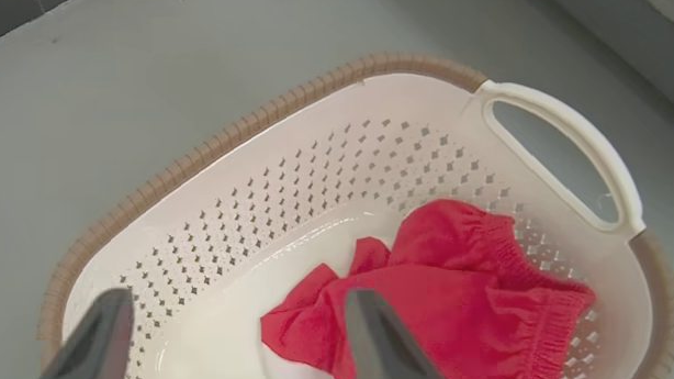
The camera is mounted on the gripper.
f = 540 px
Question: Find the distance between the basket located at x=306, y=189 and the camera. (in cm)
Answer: 38.1

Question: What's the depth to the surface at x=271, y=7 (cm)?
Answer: 52.8

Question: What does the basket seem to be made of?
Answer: It seems to be made mostly of plastic.

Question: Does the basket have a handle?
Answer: Yes, it does.

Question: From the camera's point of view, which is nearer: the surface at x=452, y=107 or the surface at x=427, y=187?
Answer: surface at x=452, y=107

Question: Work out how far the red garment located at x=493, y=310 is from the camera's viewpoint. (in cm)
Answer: 31.0

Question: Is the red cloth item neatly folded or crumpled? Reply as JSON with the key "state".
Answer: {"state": "crumpled"}

